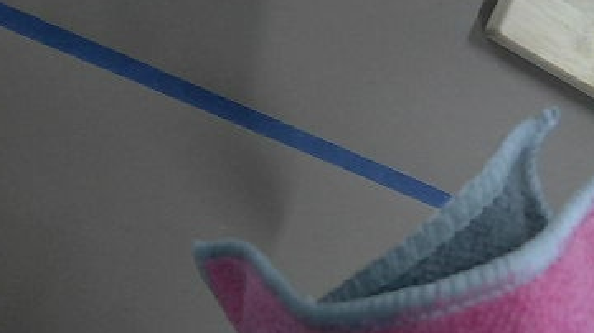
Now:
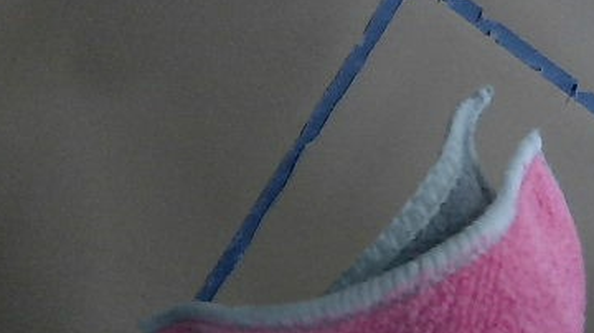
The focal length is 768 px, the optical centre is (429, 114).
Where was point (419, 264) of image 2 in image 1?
moved
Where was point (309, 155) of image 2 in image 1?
out of view
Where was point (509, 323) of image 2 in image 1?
moved
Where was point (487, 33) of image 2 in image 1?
out of view
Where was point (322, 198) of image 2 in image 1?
out of view
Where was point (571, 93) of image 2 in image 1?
out of view
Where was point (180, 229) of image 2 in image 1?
out of view
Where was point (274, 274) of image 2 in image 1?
out of view
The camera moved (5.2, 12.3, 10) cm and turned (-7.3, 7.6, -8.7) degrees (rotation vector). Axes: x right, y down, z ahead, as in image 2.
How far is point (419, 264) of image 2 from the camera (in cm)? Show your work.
In image 1: it moved, so can't triangulate
Depth ≈ 15.5 cm
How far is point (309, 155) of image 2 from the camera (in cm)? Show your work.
In image 1: out of view, so can't triangulate
Depth ≈ 38.4 cm
